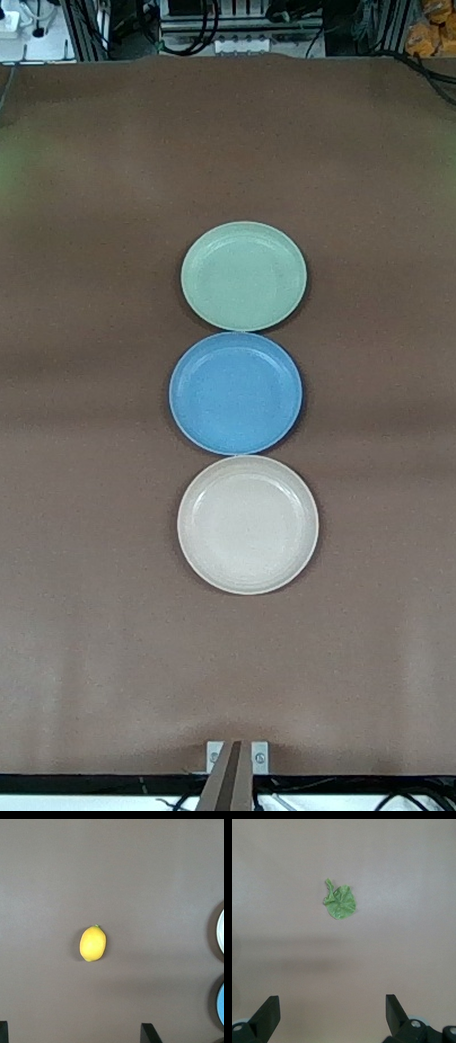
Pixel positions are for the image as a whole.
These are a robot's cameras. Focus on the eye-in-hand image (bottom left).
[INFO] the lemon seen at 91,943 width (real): 0.065 meters
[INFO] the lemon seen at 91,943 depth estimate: 0.535 meters
